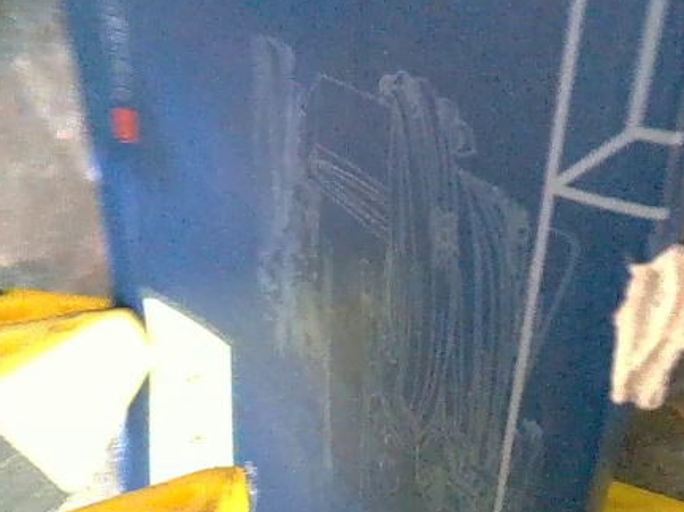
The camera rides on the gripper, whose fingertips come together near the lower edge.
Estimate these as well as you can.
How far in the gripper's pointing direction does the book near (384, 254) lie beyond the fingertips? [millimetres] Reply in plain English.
Around 5mm to go.
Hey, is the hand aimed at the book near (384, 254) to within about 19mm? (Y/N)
N
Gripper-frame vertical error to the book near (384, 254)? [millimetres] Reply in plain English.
Move 38mm up.
